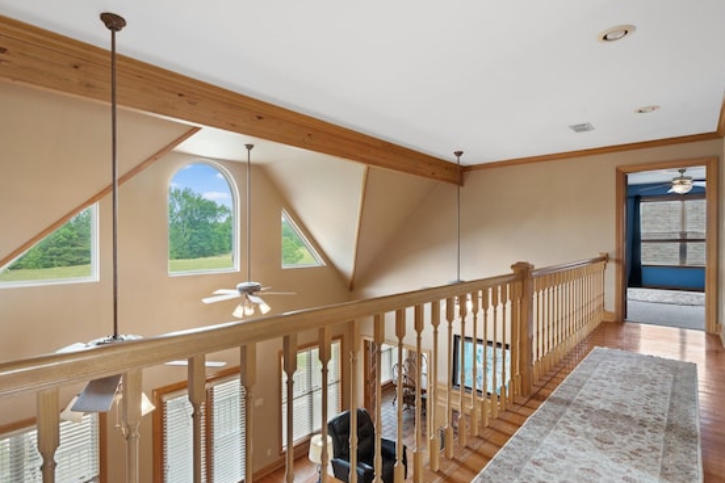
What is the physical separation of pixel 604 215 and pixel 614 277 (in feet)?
2.71

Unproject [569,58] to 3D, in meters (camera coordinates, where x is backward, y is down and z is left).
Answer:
(-2.76, -1.25, -1.41)

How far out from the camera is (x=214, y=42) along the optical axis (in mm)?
2471

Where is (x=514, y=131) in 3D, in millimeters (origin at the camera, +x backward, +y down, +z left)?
(-4561, -1246, -1719)

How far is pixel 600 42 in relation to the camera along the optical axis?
256 cm

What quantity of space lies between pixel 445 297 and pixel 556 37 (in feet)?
5.97

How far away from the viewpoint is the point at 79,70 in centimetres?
245

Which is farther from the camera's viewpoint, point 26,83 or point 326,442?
point 26,83

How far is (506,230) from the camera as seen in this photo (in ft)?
20.4

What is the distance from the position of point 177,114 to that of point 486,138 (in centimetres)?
349

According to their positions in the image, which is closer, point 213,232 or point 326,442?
point 326,442

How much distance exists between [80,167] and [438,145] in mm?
3937

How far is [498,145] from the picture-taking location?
518cm

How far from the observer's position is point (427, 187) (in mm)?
6803

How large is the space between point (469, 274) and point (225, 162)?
13.9ft

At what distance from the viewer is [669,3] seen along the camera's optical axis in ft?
7.15

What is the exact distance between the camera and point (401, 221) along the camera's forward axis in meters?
7.16

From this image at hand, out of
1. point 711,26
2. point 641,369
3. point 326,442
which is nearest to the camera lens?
point 326,442

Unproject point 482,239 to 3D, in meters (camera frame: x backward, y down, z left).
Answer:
(-6.45, -0.03, -1.93)

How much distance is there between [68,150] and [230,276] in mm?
3209

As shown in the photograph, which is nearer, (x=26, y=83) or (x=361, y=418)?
(x=26, y=83)

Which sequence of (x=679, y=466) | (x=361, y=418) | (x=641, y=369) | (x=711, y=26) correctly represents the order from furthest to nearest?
(x=361, y=418) → (x=641, y=369) → (x=711, y=26) → (x=679, y=466)

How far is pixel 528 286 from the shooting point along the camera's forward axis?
270 cm
